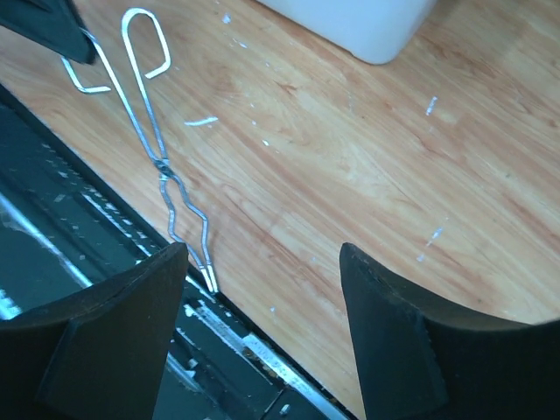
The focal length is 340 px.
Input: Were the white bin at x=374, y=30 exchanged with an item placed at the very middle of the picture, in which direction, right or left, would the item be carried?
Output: right
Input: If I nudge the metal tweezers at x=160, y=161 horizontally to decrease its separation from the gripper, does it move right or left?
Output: right
